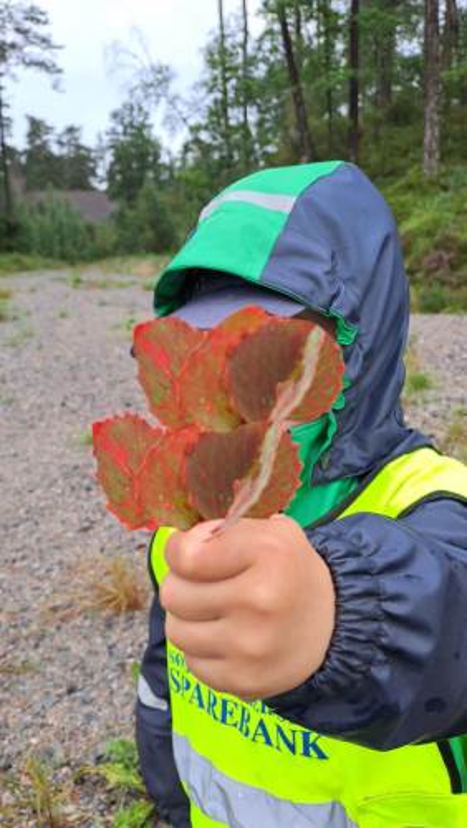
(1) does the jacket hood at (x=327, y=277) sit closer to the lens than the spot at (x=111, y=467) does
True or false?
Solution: false
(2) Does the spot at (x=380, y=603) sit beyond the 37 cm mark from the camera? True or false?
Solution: true
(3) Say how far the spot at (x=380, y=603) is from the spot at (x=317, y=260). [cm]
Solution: ~28 cm
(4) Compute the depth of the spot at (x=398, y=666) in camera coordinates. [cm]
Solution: ~58 cm
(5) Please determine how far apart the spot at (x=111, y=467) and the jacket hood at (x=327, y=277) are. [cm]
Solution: ~33 cm
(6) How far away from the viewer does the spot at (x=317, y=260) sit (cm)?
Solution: ~76 cm
